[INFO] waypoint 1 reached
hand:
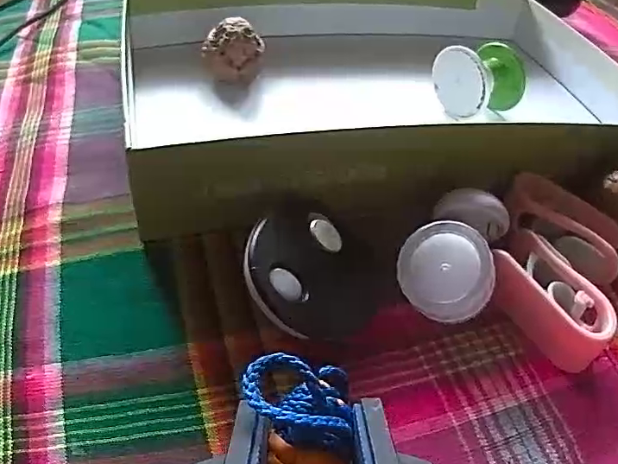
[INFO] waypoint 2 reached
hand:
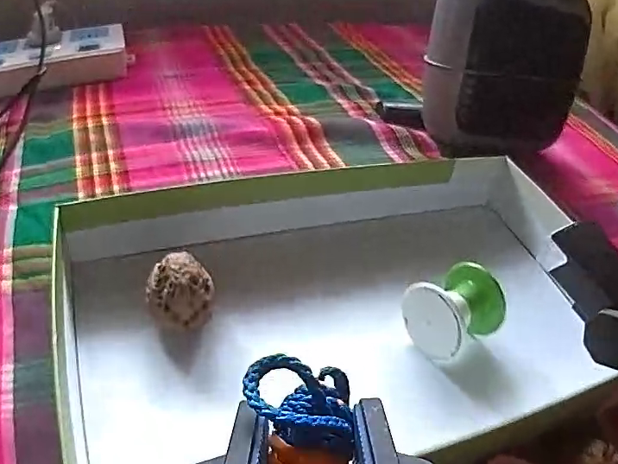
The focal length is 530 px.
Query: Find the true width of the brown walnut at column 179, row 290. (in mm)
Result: roughly 27 mm
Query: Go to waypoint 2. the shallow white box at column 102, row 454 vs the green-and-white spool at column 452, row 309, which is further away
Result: the green-and-white spool
